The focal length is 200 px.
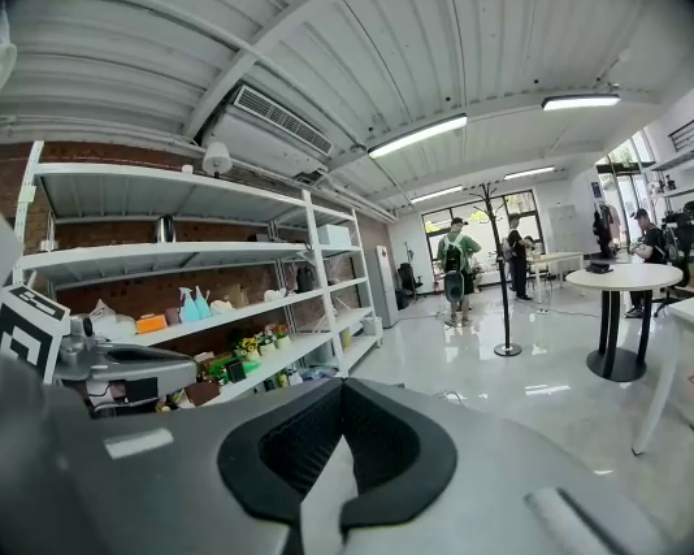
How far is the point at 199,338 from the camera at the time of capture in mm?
1275

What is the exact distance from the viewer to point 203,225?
4.768 ft

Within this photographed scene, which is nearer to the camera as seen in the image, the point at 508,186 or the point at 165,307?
the point at 165,307

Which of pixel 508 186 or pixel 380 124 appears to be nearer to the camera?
pixel 380 124

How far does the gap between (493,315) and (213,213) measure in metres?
3.79

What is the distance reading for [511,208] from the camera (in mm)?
3988

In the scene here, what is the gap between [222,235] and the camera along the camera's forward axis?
62.91 inches

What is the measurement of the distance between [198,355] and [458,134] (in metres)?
3.97

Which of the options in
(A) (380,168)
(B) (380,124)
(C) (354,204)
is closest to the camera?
(B) (380,124)

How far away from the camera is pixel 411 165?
3211 millimetres

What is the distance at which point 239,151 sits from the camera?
162.2cm

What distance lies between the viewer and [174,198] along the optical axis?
993 millimetres

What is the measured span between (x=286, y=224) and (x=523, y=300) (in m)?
4.08

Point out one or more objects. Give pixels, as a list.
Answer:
- red-brick wall [103,291]

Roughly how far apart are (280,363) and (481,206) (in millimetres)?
5660

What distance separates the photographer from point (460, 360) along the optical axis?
167.8 centimetres

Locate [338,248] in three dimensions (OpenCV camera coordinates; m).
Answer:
(-0.091, -0.308, 2.096)

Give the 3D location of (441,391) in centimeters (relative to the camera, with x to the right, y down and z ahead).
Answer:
(74.5, 89.2, 130.3)
